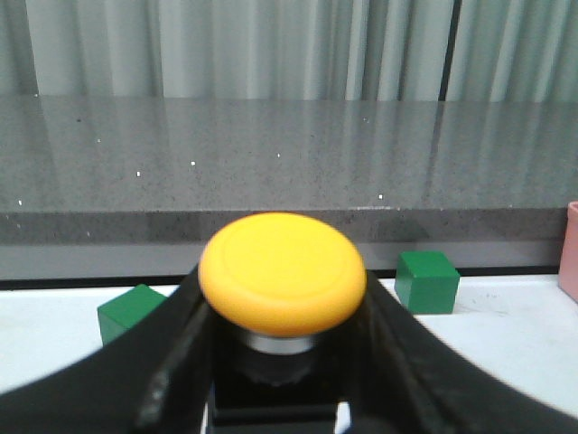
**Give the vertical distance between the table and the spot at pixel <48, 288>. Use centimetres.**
It's 0 centimetres up.

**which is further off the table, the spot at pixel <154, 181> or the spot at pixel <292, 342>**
The spot at pixel <292, 342> is higher.

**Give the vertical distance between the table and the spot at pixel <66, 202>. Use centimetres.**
It's 9 centimetres up.

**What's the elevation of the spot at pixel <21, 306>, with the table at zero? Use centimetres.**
It's 0 centimetres up.

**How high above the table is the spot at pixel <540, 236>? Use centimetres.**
Its height is 5 centimetres.

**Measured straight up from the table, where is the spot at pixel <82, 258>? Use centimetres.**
It's 3 centimetres up.

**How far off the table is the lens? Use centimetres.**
The camera is at 30 centimetres.

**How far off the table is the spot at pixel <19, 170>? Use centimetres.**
It's 9 centimetres up.

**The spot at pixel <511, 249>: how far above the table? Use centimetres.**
It's 3 centimetres up.

